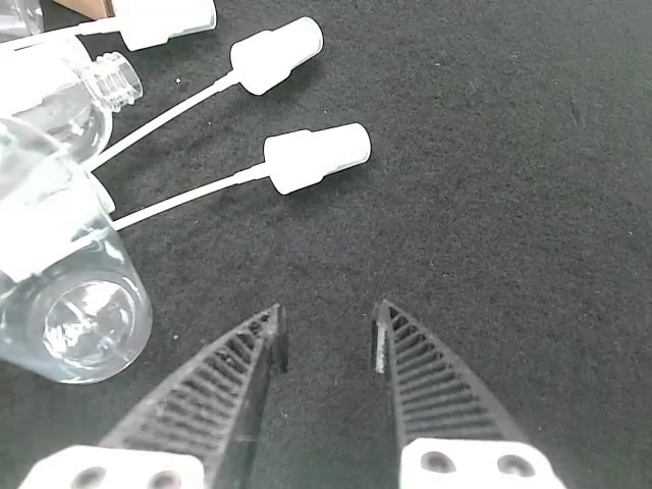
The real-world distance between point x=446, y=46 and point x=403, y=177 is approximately 8 cm.
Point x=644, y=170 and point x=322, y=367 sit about 19 cm from each other.
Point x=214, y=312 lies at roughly 17 cm from the camera.
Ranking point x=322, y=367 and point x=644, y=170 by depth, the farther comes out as point x=644, y=170.
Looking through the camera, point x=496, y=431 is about 8 cm away.
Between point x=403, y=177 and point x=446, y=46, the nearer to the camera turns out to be point x=403, y=177.
